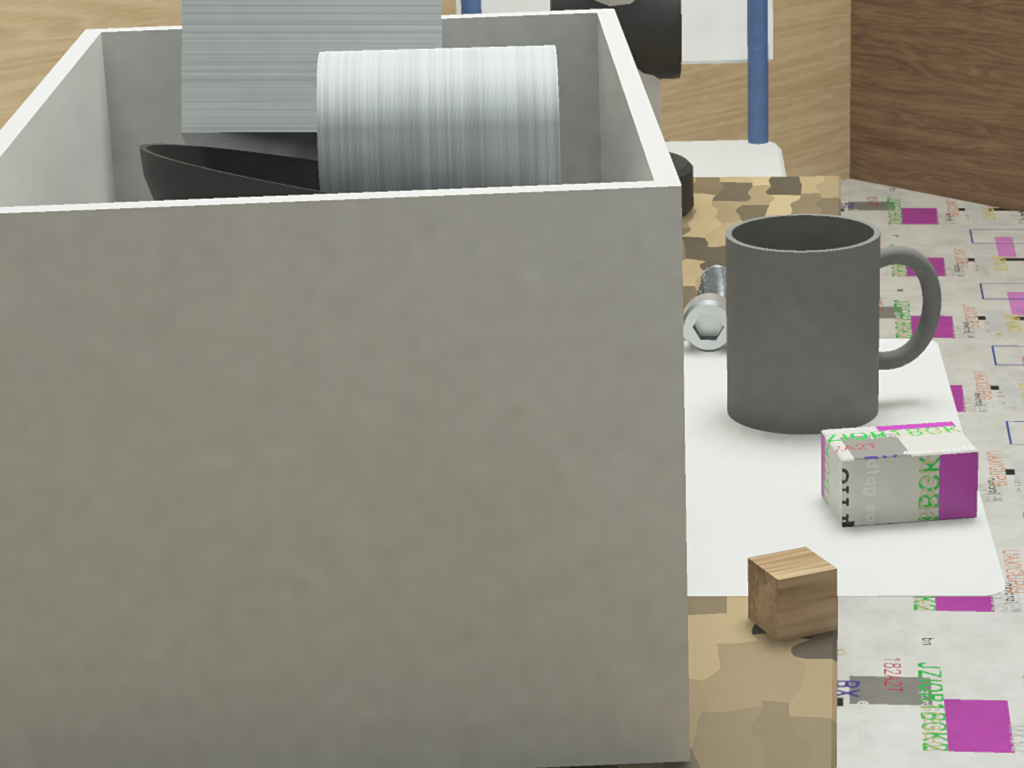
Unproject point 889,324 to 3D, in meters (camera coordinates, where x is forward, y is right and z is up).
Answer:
(4.062, 0.625, 0.099)

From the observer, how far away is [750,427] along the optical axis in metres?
1.273

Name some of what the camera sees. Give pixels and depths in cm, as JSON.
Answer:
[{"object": "mug", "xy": [438, 119], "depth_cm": 97.2}]

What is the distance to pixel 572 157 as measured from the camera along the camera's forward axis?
4.011 feet

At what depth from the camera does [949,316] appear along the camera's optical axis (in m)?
4.093

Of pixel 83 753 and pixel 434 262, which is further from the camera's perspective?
pixel 83 753

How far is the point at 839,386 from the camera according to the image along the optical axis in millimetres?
1254

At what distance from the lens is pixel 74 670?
2.946 feet

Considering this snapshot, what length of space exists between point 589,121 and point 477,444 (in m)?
0.378

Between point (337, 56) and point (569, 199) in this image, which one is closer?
point (569, 199)

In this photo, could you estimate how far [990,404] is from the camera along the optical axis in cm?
365.2

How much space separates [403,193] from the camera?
0.851m

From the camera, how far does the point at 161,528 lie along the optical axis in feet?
2.892

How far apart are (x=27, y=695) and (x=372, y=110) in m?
0.265

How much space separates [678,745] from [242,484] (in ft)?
0.623

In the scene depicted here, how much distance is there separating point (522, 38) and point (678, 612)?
402 millimetres

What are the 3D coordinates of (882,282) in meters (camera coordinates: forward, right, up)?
(4.305, 0.651, 0.178)

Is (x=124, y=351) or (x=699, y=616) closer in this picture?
(x=124, y=351)
